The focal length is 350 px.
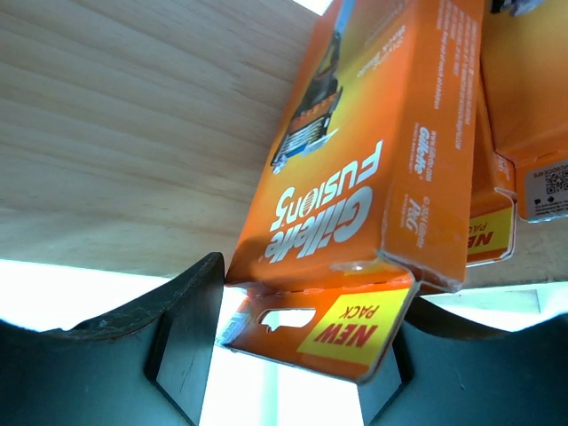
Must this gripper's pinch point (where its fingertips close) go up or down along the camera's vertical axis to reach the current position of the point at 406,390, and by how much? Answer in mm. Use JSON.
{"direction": "down", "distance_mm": 17}

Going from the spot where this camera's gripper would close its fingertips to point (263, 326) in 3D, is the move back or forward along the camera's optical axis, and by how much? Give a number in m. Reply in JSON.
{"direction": "back", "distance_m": 0.035}

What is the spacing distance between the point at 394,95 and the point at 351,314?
60 mm

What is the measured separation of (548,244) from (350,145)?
0.083 meters

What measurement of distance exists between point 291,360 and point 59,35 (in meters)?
0.173

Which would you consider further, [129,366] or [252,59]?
[252,59]

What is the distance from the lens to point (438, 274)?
0.079m

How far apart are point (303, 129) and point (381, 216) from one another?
8.3 cm

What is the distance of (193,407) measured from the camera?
102mm

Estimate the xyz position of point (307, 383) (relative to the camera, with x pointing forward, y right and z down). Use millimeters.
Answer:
(564, 41, 279)

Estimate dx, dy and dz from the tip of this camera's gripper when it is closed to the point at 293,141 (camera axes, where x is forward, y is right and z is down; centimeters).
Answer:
(0.6, 0.8, -5.0)

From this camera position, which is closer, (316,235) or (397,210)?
(397,210)

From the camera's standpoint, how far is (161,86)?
0.582ft

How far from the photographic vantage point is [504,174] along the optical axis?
0.122 m

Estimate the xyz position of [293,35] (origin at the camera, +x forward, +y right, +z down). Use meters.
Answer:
(0.235, 0.008, -0.119)

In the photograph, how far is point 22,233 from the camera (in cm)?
13.2

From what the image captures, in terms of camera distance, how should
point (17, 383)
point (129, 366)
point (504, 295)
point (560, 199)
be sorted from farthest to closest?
1. point (504, 295)
2. point (560, 199)
3. point (129, 366)
4. point (17, 383)

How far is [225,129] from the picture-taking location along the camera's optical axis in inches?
7.48

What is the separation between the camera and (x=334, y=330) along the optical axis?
0.276 feet

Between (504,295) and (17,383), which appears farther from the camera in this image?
(504,295)

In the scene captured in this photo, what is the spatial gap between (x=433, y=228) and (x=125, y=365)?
0.230 feet

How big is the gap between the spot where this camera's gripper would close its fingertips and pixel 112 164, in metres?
0.083

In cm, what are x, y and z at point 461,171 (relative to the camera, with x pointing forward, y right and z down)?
(9.1, 4.7, -1.1)

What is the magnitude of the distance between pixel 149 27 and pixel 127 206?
9.9 cm

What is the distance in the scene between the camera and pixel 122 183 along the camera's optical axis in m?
0.155

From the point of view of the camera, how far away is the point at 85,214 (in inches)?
5.69

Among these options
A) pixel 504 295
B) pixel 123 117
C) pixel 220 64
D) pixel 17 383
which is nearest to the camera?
pixel 17 383
